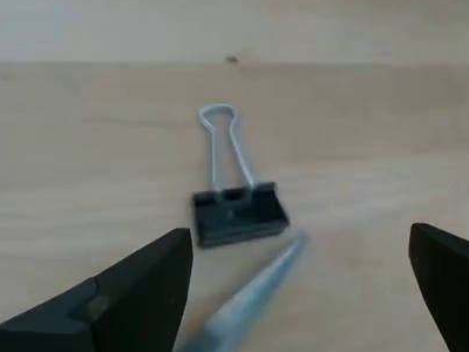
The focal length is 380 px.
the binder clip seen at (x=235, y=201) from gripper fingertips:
5 centimetres
